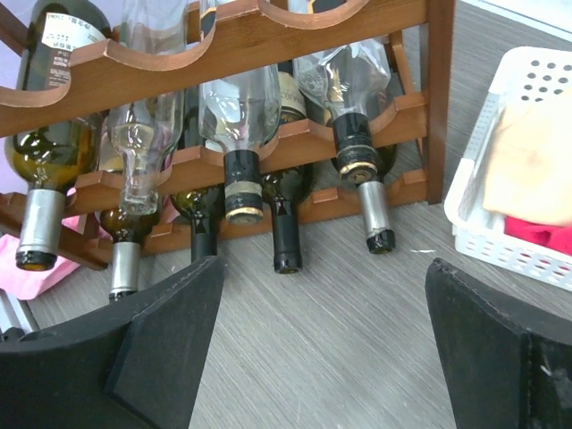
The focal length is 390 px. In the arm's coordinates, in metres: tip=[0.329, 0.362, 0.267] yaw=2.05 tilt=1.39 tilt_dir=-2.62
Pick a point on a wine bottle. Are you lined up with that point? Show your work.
Wine bottle: at (53, 152)
Spot straight below the gripper: (381, 366)
Gap right in the picture: about -0.271 m
Gap up in the picture: about 0.168 m
Picture right, in the arm's axes = (cos(yaw), sin(yaw)) = (cos(2.05), sin(2.05)) = (-0.461, 0.887)
Picture up, in the arm's axes = (-sin(yaw), cos(yaw)) = (-0.887, -0.461)
Move = gap right * picture right + gap up * picture up = -0.271 * (-0.461, 0.887) + 0.168 * (-0.887, -0.461) = (-0.024, -0.318) m
Target = tip + move = (0.329, 0.362) + (-0.024, -0.318) = (0.305, 0.044) m
Distance to move = sqrt((-0.024)^2 + (-0.318)^2) = 0.319 m
Lined up (within 0.02 m)? 0.319 >= 0.02, so no
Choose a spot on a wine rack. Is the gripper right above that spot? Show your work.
Wine rack: at (121, 76)
Spot straight below the gripper: (381, 366)
Gap right in the picture: about -0.128 m
Gap up in the picture: about 0.136 m
Picture right, in the arm's axes = (cos(yaw), sin(yaw)) = (cos(2.05), sin(2.05)) = (-0.461, 0.887)
Picture up, in the arm's axes = (-sin(yaw), cos(yaw)) = (-0.887, -0.461)
Move = gap right * picture right + gap up * picture up = -0.128 * (-0.461, 0.887) + 0.136 * (-0.887, -0.461) = (-0.062, -0.176) m
Target = tip + move = (0.329, 0.362) + (-0.062, -0.176) = (0.267, 0.186) m
Distance to move = sqrt((-0.062)^2 + (-0.176)^2) = 0.187 m
Lined up (within 0.02 m)? 0.187 >= 0.02, so no
